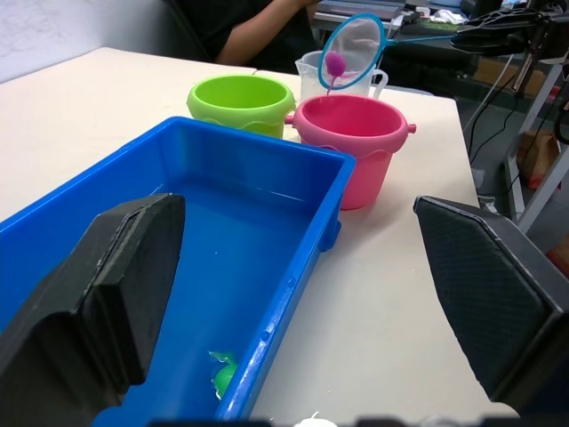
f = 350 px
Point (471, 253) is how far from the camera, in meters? 0.073 meters
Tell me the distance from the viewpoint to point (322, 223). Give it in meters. 0.238 meters
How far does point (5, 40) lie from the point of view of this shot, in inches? 24.5 inches
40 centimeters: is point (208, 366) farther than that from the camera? No
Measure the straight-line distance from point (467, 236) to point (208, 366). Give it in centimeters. 18.5 centimeters
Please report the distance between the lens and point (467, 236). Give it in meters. 0.075 meters
